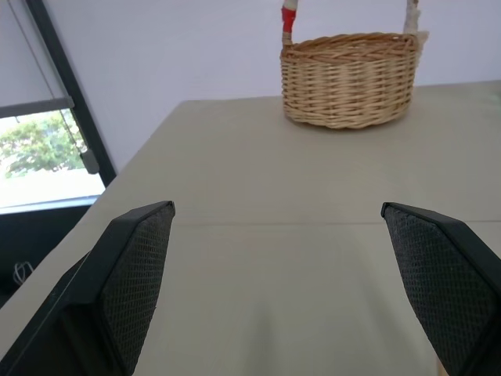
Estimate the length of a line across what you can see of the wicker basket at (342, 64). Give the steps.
Actual size: about 19.0 cm
Edges: (280, 64), (417, 64)
Size in pixels = 417 - 280 = 137 px
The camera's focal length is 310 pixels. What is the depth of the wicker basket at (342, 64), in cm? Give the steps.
Distance = focal length * actual size / size in pixels = 310 * 19.0 / 137 = 43.0 cm
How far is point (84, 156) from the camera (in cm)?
103.3
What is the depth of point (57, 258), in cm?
29.2
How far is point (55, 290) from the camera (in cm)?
6.0
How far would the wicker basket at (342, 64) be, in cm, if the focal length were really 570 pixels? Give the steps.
Distance = focal length * actual size / size in pixels = 570 * 19.0 / 137 = 79.1 cm
